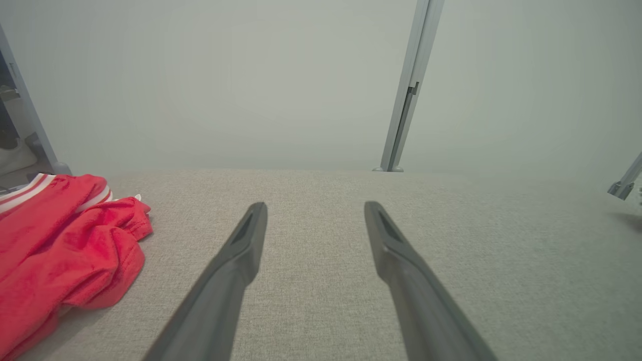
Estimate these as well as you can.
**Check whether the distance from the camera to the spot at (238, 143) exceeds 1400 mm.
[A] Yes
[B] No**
[B]

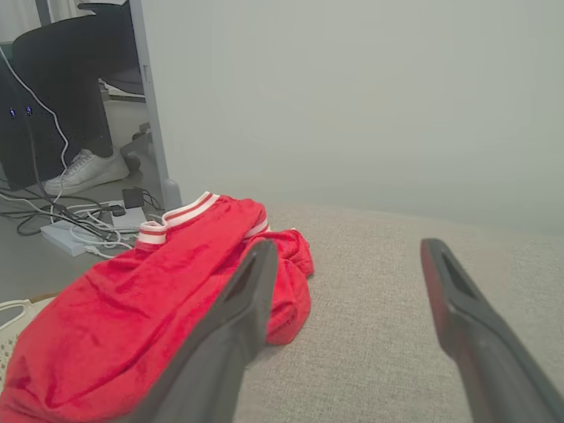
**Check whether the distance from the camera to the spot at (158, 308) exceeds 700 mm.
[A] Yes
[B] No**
[B]

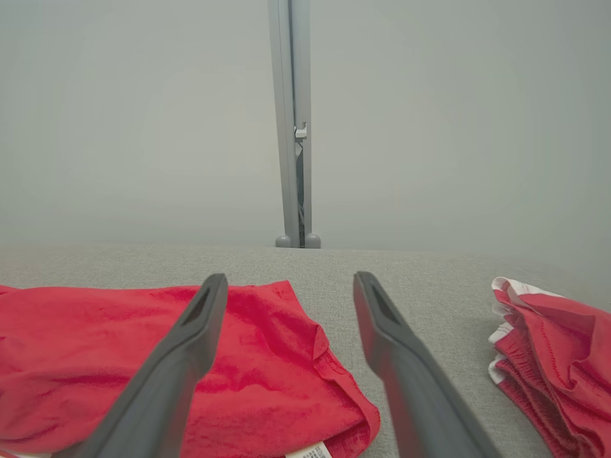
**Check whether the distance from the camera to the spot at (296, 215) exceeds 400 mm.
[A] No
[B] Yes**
[B]

